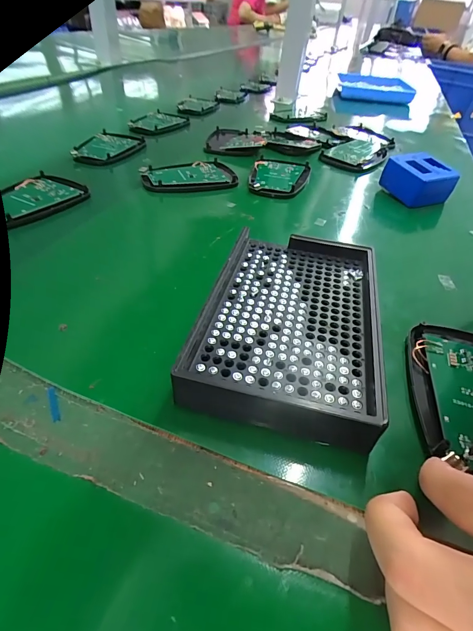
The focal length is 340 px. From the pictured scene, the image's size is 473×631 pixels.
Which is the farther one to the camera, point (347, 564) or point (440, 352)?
point (440, 352)

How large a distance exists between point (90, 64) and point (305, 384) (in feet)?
3.008

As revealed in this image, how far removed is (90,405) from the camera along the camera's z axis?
6.19 inches

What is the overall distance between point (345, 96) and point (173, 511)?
839 millimetres

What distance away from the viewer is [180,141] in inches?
19.36

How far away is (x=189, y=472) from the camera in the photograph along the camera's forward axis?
5.37 inches

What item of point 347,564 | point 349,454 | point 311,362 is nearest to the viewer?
point 347,564

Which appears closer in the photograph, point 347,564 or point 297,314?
point 347,564

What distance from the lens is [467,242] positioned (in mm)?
301

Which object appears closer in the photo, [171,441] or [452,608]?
[452,608]

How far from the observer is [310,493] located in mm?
134

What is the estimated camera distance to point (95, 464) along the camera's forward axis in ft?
0.448

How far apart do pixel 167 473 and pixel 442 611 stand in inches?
3.74

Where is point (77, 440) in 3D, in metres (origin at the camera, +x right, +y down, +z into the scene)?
(-0.068, 0.053, 0.144)

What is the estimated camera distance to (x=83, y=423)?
15.0 cm

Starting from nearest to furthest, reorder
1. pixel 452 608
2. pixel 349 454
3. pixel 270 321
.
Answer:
pixel 452 608 < pixel 349 454 < pixel 270 321

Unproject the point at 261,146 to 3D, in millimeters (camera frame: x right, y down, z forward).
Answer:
(31, -209, 418)

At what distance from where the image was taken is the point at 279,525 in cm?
12.4

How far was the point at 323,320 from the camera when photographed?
7.31 inches

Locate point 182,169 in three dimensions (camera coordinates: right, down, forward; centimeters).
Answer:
(-5.7, -15.5, 35.8)

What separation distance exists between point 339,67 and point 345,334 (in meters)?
2.117

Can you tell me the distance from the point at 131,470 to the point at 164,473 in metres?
0.013

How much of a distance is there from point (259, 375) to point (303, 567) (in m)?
0.072
